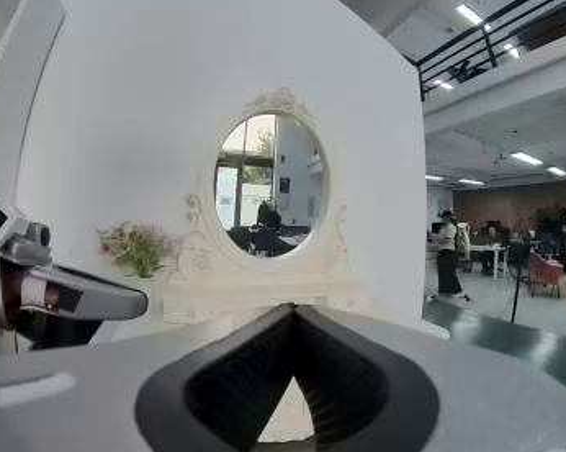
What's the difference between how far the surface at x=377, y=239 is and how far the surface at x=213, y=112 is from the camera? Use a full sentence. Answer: The depth gap between the surface at x=213, y=112 and the farther surface at x=377, y=239 is 0.266 m.
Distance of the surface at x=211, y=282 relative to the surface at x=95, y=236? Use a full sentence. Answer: Measured in 3D, the distance from the surface at x=95, y=236 to the surface at x=211, y=282 is 0.423 m.
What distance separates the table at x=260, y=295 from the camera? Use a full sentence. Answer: The z-distance from the camera to the table at x=260, y=295 is 0.803 m.
